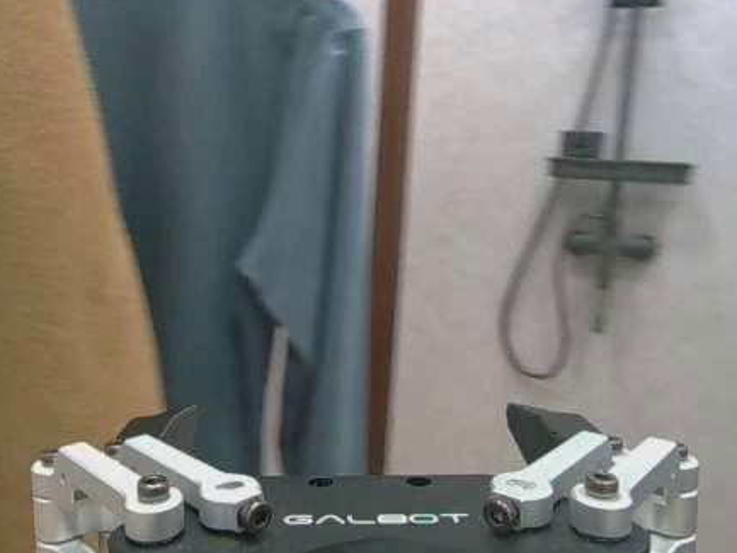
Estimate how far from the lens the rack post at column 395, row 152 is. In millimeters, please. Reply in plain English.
The distance from the camera to the rack post at column 395, row 152 is 906 mm.

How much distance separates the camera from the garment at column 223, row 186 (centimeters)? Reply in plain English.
The garment at column 223, row 186 appears at a camera distance of 54 cm.

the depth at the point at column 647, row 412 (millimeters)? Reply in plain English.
Along the camera's viewing axis, the point at column 647, row 412 is 1542 mm out.

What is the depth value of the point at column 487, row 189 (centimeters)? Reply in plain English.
The camera is separated from the point at column 487, row 189 by 162 cm.

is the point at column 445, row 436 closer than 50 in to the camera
no

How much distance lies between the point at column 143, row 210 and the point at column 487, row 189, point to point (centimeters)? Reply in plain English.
As the crow flies, the point at column 143, row 210 to the point at column 487, row 189 is 118 cm.

